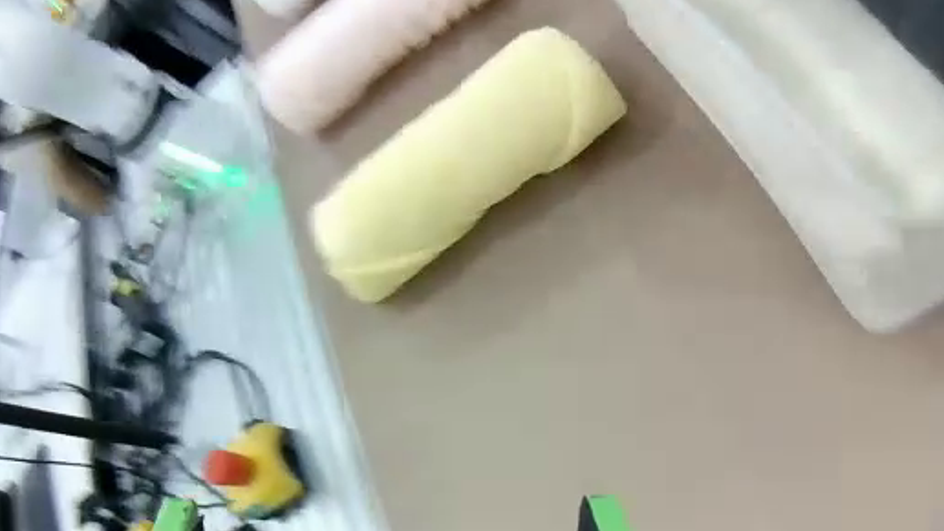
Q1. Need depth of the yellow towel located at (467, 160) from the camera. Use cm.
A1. 37.9cm

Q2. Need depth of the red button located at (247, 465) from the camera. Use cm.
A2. 65.0cm

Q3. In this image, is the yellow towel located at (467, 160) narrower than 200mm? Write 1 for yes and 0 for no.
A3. 1

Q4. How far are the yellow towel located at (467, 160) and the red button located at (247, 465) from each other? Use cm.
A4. 40.6cm

